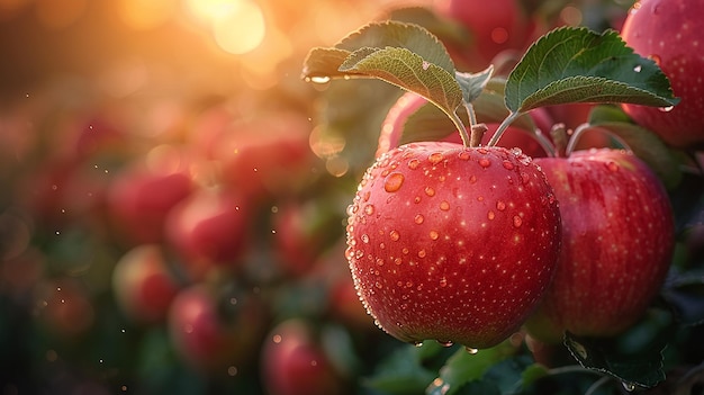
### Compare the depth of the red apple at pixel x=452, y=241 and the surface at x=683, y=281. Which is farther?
the surface at x=683, y=281

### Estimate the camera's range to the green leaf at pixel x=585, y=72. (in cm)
approximately 51.0 cm

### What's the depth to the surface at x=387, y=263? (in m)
approximately 0.484 m

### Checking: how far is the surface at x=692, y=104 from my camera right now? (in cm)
approximately 53.1 cm

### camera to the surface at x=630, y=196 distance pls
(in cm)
approximately 52.5 cm

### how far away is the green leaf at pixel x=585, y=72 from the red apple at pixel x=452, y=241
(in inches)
approximately 3.5 in

